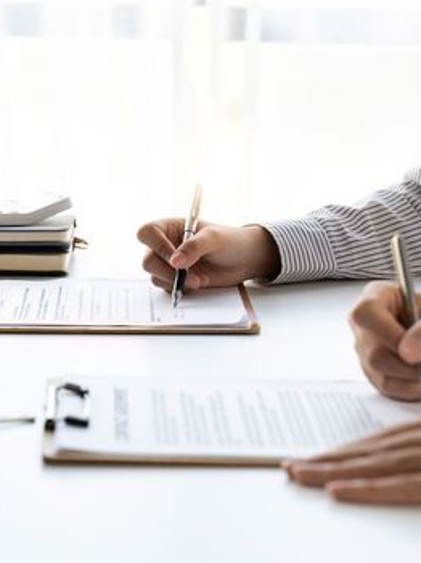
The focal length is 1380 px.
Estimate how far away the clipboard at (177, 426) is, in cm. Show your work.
Edges: (45, 419), (312, 423)
Actual span: about 21.5 cm
Span in the image = sqrt((312 - 45)^2 + (423 - 419)^2) = 267 px
Depth = focal length * actual span / span in the image = 1380 * 21.5 / 267 = 111.1 cm
